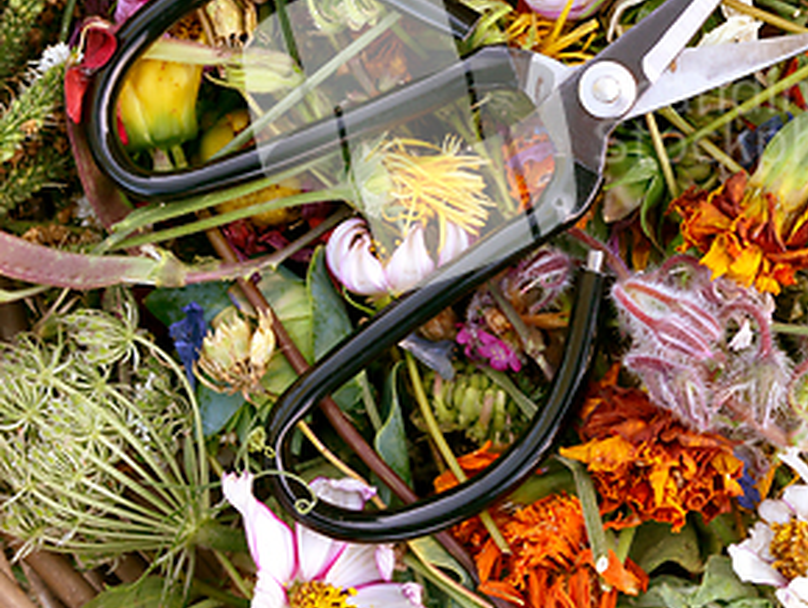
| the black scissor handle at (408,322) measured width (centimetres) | 5 |
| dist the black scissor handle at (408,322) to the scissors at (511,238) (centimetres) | 3 |
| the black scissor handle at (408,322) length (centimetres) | 10 |
